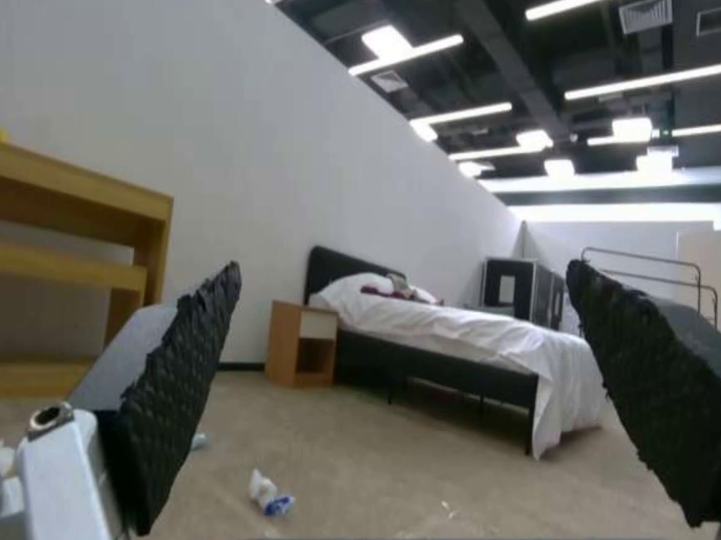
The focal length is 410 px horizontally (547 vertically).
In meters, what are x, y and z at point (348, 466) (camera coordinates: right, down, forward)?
(-0.042, 0.568, 1.542)

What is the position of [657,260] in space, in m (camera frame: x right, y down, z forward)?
(3.980, -0.101, 5.219)

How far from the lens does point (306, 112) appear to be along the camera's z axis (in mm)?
3327

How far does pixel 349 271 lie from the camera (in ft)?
11.914

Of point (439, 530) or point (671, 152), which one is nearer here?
point (439, 530)

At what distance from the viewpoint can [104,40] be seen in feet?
7.376

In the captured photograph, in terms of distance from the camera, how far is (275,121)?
3.099 m

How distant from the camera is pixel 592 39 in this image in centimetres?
544.1

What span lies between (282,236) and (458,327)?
4.872 feet

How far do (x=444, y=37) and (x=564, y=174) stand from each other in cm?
378.6

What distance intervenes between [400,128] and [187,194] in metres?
2.396

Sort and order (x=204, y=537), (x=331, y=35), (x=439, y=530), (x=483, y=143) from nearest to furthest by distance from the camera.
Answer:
(x=204, y=537) → (x=439, y=530) → (x=331, y=35) → (x=483, y=143)

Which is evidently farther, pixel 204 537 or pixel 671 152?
pixel 671 152

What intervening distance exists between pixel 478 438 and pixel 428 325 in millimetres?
610

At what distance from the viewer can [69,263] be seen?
5.922ft

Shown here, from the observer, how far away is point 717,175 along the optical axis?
662.9cm

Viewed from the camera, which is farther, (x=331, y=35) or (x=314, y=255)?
(x=331, y=35)

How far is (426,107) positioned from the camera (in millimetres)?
7586

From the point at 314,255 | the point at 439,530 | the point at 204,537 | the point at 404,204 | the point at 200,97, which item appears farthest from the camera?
the point at 404,204

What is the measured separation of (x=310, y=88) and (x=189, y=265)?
1497 millimetres

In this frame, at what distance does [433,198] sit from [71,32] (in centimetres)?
357.5

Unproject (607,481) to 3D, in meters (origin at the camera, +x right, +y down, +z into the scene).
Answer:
(1.181, 0.760, 1.862)

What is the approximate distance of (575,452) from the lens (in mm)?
2278
